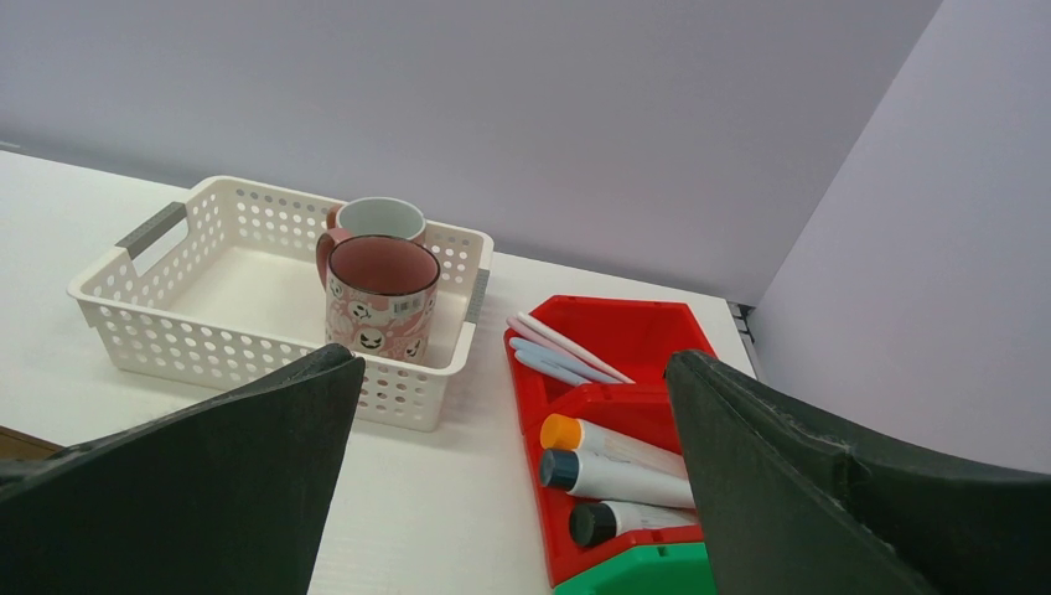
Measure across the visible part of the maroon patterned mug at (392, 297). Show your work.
Real size ≈ 8.5 cm
Opposite edges: (323, 285), (434, 305)
Size in pixels = √((434 - 323)² + (305 - 285)²) = 113 px
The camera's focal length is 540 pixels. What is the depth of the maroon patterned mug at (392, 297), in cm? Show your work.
Depth = focal length × real size / size in pixels = 540 × 8.5 / 113 = 40.6 cm
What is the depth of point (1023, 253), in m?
0.389
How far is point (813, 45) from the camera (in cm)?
53.5
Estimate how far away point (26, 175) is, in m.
0.612
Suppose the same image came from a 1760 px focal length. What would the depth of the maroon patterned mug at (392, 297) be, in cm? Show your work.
Depth = focal length × real size / size in pixels = 1760 × 8.5 / 113 = 132.4 cm
